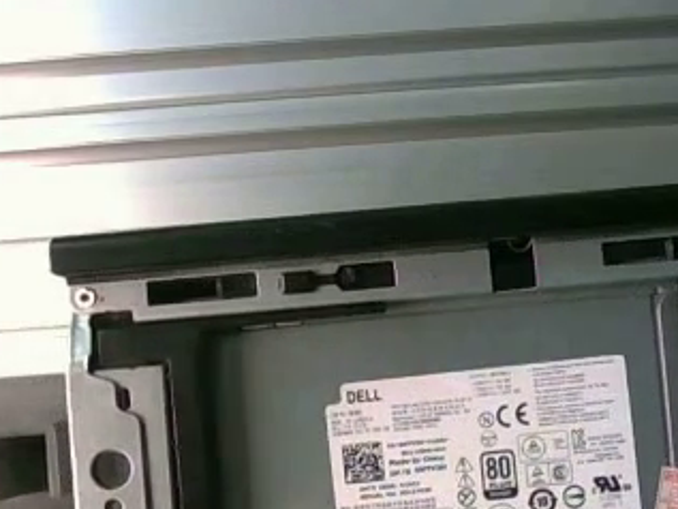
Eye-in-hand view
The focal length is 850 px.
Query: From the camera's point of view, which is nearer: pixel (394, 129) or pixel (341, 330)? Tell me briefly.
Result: Going with pixel (341, 330).
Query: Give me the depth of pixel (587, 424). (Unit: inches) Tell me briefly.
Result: Around 8.2 in.
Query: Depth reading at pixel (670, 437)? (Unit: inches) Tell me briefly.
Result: Roughly 8.1 in from the viewpoint.
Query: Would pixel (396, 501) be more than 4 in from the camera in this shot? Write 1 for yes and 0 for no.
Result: 1
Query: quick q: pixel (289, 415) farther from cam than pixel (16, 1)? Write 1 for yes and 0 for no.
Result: 0
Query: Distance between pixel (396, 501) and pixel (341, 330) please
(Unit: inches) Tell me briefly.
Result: 1.8 in
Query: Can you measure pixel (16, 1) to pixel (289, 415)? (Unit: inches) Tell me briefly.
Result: Best guess: 11.0 in.
